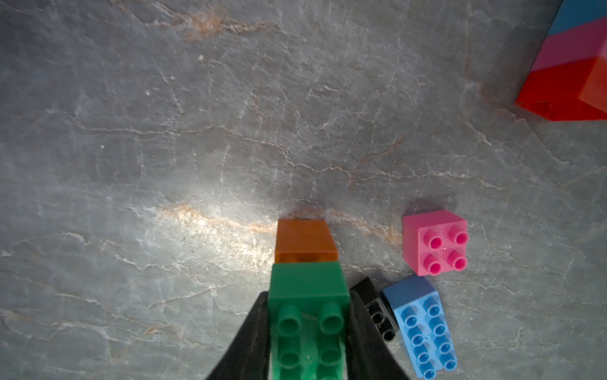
To reach the green oblong brick located at 308,282, how far do I go left or right, up or down, forward or back, in cm?
right by 0.1; up by 1.6; back by 0.2
To reach the pink brick located at 434,242, how far do I go left or right, up or down, forward or back, in cm?
right by 7.8; up by 0.0; forward by 4.0
